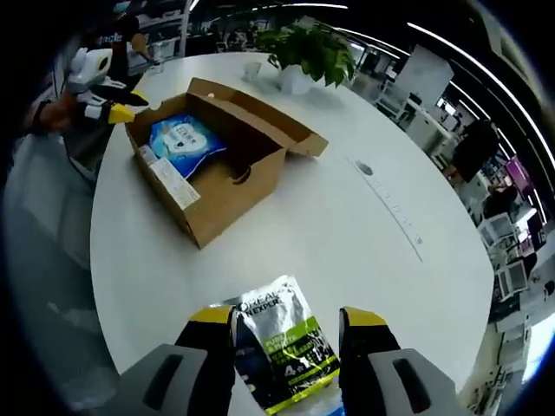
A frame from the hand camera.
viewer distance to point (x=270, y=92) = 54.2 centimetres.
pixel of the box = (x=221, y=186)
